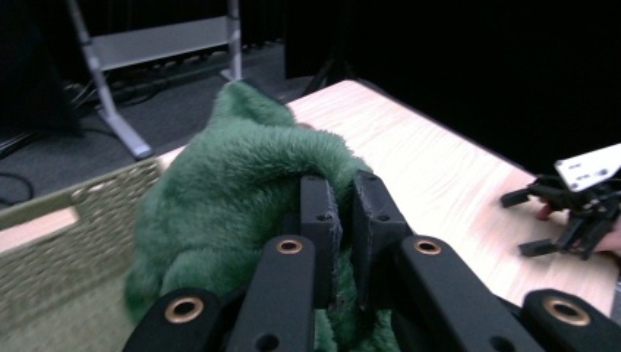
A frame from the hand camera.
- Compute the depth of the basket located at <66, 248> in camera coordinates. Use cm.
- Its depth is about 33.2 cm.
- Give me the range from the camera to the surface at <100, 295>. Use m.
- Depth: 0.342 m.
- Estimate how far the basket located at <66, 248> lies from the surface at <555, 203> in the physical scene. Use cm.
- Just about 64.3 cm.
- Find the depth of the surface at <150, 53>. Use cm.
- Roughly 163.9 cm.
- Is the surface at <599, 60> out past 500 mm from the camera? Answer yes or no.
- yes
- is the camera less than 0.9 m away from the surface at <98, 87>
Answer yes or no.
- no
